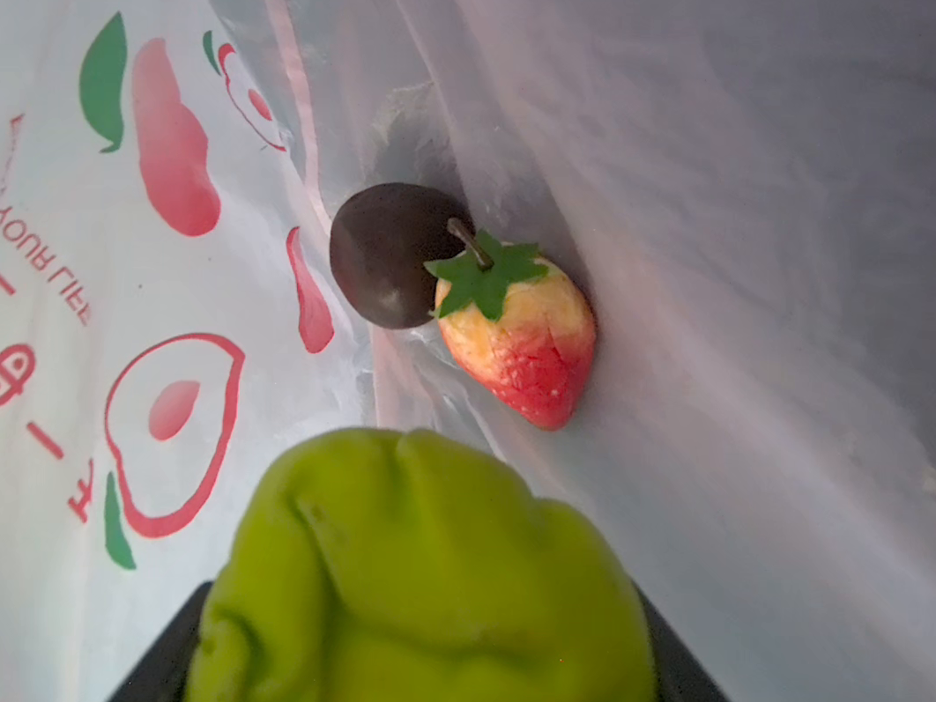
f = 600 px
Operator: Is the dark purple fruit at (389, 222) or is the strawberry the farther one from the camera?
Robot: the dark purple fruit
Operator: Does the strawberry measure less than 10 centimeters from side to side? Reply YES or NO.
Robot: YES
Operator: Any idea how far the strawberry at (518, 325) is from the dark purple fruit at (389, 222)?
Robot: 7.0 centimeters
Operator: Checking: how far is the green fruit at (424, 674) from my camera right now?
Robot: 7.1 centimeters
